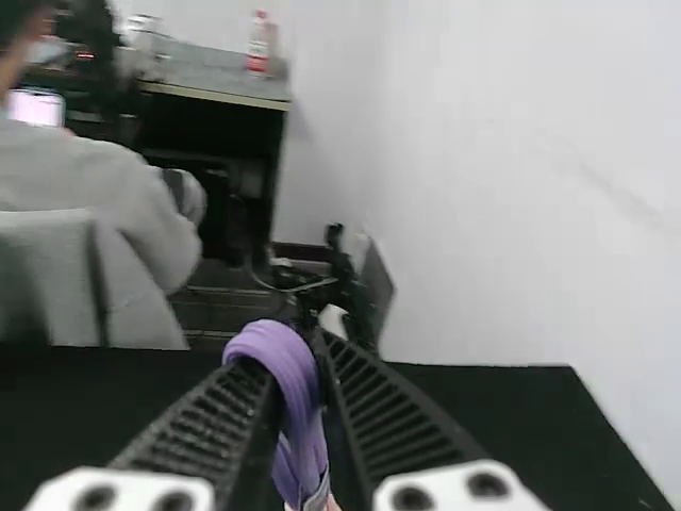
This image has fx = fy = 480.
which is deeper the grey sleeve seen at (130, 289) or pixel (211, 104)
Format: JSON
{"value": "pixel (211, 104)"}
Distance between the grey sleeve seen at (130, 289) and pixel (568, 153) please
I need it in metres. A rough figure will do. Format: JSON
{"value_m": 0.60}
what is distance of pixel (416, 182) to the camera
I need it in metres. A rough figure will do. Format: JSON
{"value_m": 1.23}
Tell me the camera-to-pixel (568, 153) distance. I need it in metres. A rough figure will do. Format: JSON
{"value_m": 0.68}
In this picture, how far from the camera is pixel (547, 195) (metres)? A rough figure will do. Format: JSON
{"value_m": 0.72}
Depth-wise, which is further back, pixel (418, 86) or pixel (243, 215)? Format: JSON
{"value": "pixel (243, 215)"}
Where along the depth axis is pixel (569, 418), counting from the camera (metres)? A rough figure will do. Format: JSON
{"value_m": 0.55}
